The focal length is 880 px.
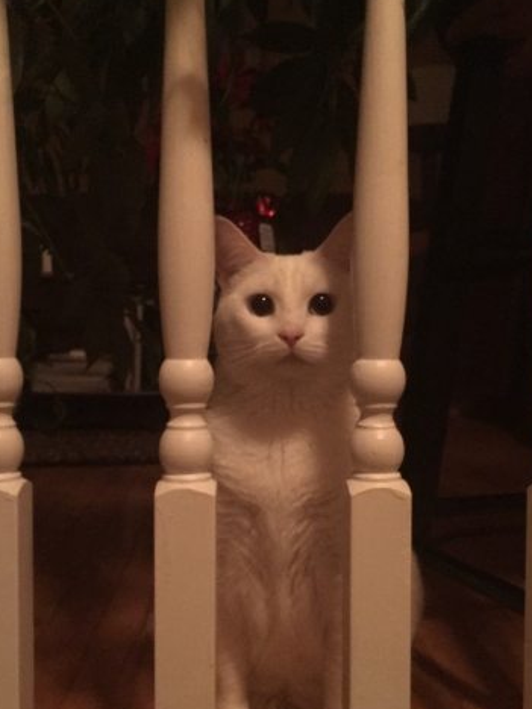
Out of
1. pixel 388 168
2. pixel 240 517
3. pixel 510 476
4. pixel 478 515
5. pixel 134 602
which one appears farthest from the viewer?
pixel 510 476

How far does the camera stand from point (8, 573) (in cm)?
61

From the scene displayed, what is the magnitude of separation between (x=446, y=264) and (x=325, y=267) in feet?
1.37

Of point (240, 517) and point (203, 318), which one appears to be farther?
point (240, 517)

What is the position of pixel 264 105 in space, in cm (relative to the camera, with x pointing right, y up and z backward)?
(0, 26, -94)

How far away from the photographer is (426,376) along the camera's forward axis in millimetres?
1200

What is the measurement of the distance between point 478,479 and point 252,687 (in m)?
1.27

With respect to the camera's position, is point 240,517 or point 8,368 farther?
point 240,517

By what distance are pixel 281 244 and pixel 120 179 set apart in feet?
1.73

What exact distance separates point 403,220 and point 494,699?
552 millimetres

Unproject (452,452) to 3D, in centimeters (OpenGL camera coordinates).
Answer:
(49, -26, -231)

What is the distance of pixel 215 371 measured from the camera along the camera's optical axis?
0.88m

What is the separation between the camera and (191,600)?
24.4 inches

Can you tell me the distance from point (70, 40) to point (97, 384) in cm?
184

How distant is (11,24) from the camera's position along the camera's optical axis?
714 millimetres

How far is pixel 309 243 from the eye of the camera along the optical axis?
4.54ft

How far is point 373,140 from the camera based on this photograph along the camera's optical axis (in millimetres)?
607

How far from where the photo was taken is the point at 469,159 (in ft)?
3.74

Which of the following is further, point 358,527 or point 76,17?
point 76,17

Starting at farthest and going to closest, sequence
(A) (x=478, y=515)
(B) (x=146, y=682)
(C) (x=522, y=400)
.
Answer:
(C) (x=522, y=400) → (A) (x=478, y=515) → (B) (x=146, y=682)

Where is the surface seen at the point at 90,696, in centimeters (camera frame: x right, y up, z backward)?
(-18, -36, -90)

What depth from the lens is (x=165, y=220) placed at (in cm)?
62

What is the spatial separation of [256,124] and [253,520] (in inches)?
39.1
